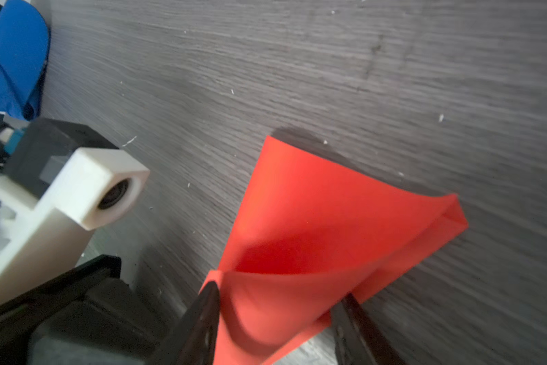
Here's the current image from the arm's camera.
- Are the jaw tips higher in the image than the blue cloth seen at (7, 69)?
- no
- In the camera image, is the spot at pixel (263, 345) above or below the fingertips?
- below
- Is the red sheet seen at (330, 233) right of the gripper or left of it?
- right
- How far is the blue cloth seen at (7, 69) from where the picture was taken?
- 30.3 cm
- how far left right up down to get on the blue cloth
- 35.4 cm to the left, 5.4 cm up
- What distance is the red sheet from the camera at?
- 9.7 cm
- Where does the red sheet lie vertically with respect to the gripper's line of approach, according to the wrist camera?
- 1.9 cm up
